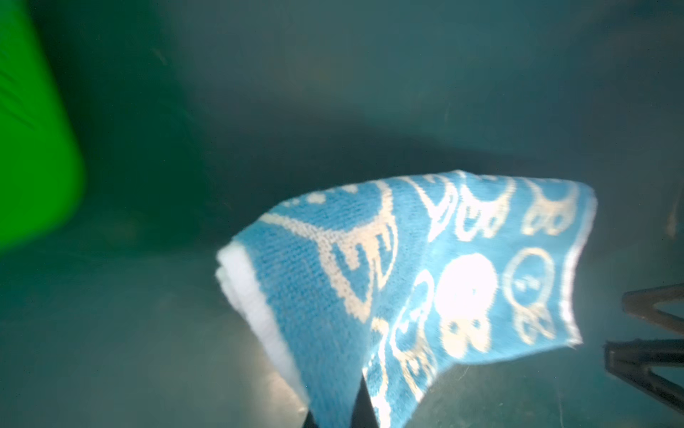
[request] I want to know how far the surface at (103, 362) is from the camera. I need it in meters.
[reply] 0.144 meters from the camera.
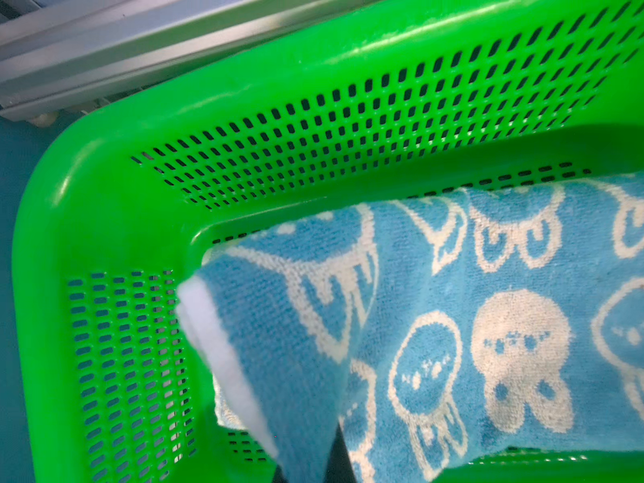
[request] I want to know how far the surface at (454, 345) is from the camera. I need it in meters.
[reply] 0.161 meters from the camera.
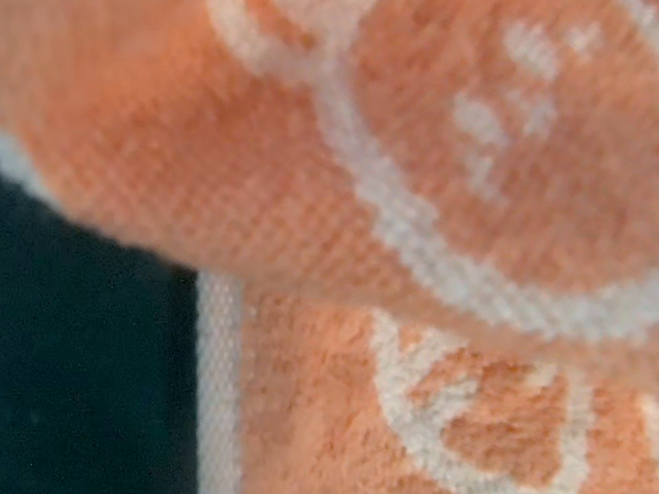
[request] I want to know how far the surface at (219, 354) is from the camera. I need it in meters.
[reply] 0.083 meters from the camera.
